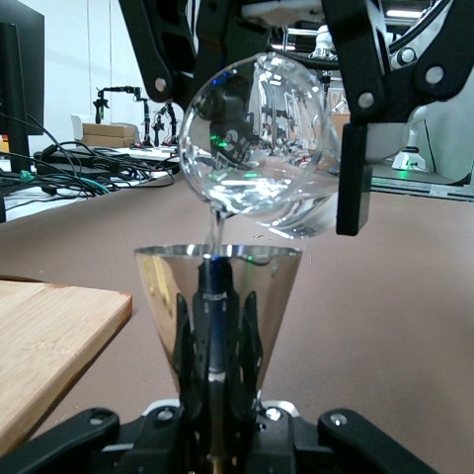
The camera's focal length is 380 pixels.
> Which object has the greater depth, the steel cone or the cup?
cup
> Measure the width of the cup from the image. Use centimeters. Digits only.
6.6
